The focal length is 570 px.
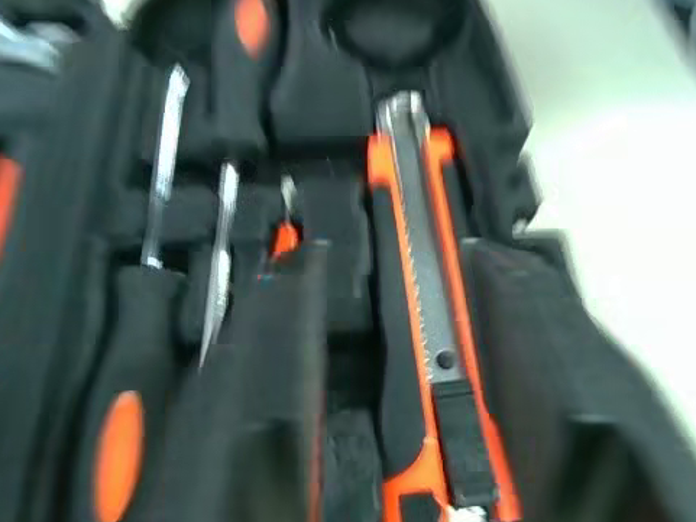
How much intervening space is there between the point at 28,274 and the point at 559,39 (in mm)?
218

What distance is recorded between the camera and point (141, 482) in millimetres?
139

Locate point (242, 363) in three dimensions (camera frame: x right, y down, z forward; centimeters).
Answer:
(-1.2, 1.2, 6.7)

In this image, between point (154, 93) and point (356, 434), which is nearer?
point (356, 434)

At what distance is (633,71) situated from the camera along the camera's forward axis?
22.4 centimetres

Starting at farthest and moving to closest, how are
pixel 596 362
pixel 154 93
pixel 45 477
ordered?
pixel 154 93 → pixel 45 477 → pixel 596 362

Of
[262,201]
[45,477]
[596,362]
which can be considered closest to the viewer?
[596,362]

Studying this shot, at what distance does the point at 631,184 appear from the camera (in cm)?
19.9

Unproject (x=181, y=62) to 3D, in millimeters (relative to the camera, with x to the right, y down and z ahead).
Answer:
(-65, -78, 221)

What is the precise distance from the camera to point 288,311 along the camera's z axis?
7.4 centimetres

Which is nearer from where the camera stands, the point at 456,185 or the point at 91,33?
the point at 456,185

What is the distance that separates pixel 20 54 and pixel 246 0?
93mm

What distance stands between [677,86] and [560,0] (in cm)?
6.5

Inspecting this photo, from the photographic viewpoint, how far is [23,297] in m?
0.161

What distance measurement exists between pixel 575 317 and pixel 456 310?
3.48 inches

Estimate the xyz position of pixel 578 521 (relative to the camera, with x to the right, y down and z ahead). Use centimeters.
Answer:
(2.6, 3.0, 6.6)

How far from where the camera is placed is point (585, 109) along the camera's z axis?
217mm

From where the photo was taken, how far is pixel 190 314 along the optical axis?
0.165 meters

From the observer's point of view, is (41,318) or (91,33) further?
(91,33)

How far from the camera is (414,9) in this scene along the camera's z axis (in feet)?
0.740

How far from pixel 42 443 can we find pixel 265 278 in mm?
97

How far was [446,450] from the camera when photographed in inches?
5.64

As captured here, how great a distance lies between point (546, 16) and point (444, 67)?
76mm
